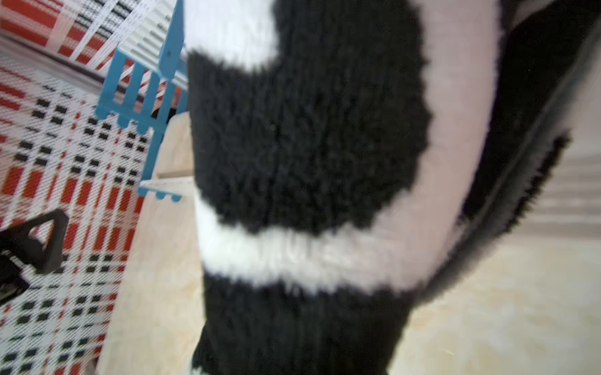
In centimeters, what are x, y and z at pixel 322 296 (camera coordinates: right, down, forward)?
(0.6, 2.6, 6.0)

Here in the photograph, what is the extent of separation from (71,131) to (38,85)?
120mm

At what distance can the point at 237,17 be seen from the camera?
0.053 m

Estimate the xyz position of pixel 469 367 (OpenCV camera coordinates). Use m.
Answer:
(0.159, 0.158, 0.222)

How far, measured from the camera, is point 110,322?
2.163ft

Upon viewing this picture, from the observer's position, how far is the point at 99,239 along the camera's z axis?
70.4 cm

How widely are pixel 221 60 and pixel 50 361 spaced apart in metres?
1.011

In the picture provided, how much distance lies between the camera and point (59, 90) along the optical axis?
0.605 metres

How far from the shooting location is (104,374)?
0.610 m

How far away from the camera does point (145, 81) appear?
617mm

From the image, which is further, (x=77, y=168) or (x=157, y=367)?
(x=77, y=168)

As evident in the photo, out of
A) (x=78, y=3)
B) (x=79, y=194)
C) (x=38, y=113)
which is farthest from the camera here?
(x=79, y=194)

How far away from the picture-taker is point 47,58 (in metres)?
0.558

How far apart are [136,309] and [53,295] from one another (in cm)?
26.3

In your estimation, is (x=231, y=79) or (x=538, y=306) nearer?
(x=231, y=79)

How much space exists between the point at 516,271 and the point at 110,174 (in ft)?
3.119

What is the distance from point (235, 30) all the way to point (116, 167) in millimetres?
884

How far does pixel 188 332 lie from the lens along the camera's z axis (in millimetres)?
459

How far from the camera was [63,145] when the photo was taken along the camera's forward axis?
24.40 inches

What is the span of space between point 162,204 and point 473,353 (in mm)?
713

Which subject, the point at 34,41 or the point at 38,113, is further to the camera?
the point at 38,113

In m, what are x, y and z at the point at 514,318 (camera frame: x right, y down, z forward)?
(0.192, 0.110, 0.213)

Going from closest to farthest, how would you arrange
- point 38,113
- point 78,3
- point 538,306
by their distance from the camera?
point 538,306 < point 78,3 < point 38,113
